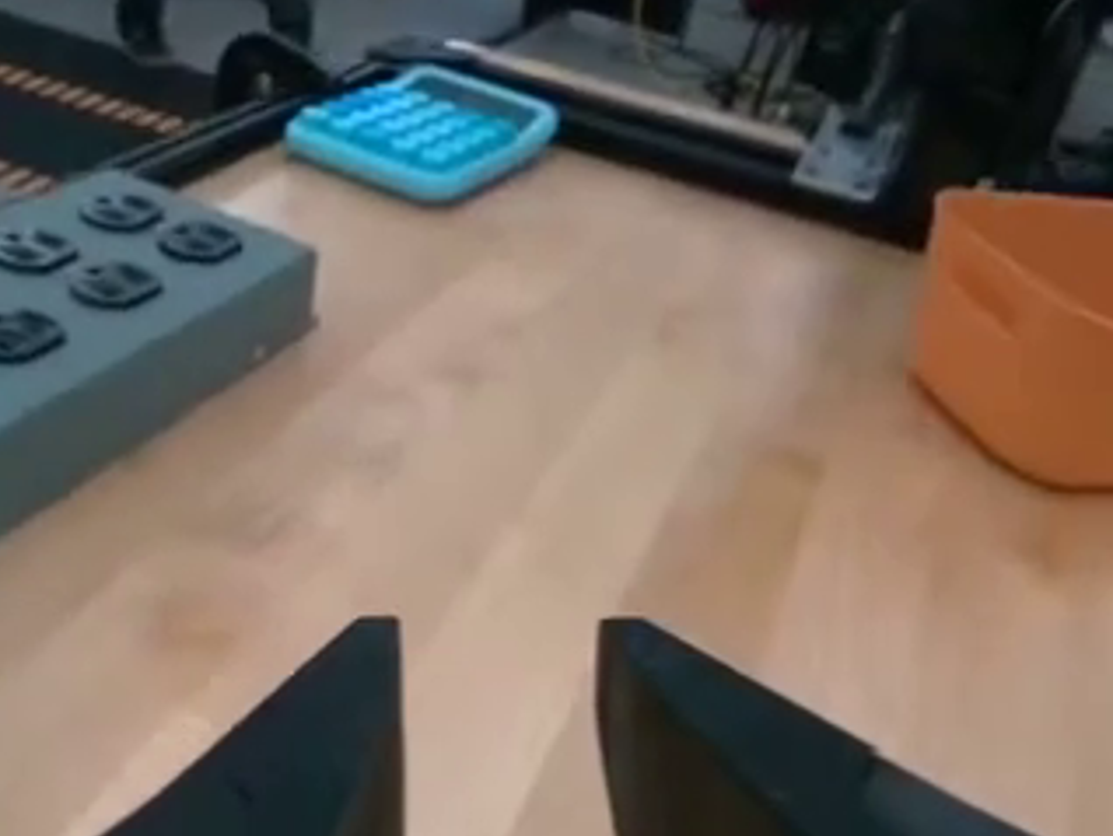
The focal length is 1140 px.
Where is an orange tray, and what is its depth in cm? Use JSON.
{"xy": [1086, 320], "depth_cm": 42.4}
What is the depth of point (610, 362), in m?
0.505
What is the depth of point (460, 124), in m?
0.664
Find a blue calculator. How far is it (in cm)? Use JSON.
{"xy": [432, 131], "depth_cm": 65.0}
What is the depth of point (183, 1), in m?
4.134
